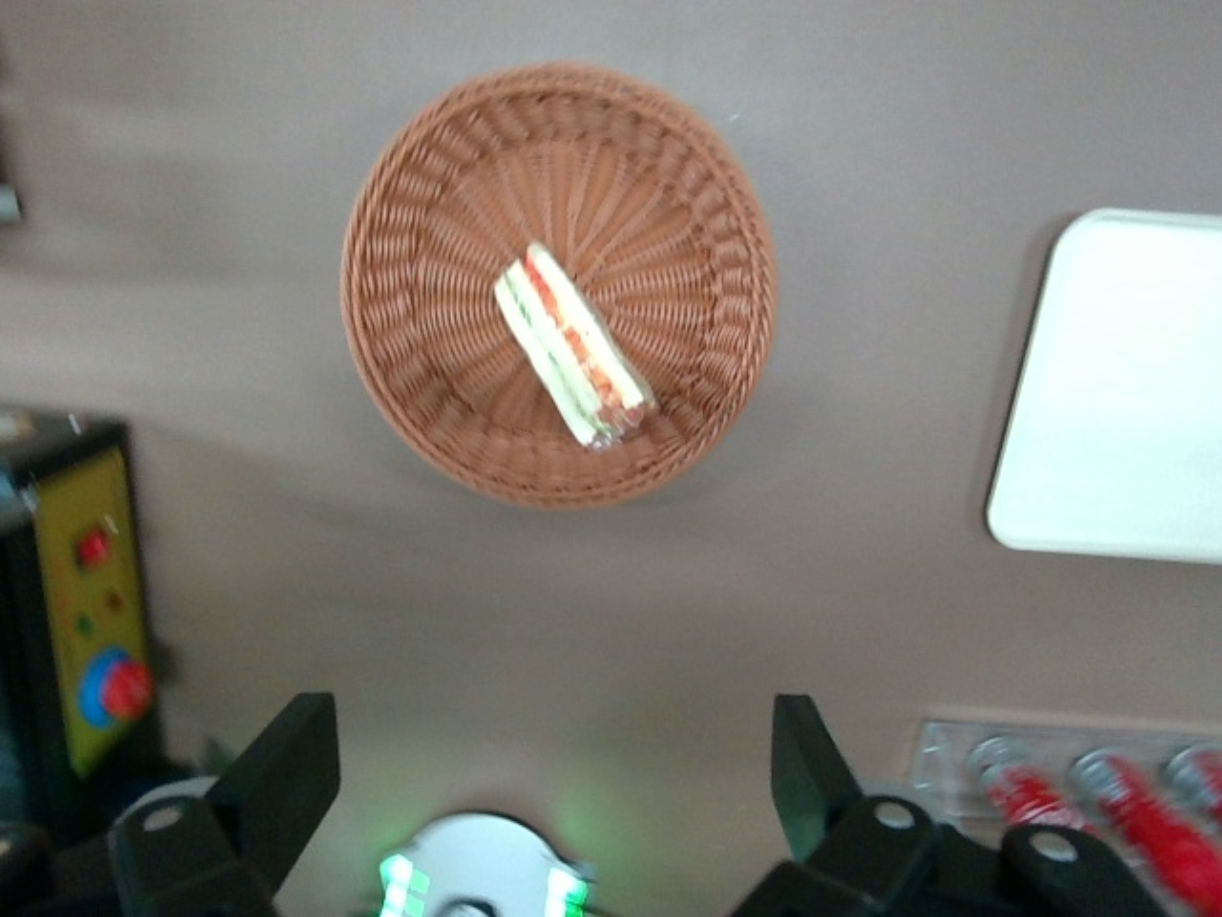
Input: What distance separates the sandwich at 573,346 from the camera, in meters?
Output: It's 0.470 meters away.
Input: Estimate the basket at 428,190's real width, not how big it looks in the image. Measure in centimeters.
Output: About 28.9 centimeters across.
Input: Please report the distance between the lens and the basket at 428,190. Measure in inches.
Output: Around 19.8 inches.
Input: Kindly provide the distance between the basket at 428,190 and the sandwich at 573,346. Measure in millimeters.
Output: My estimate is 154 millimeters.
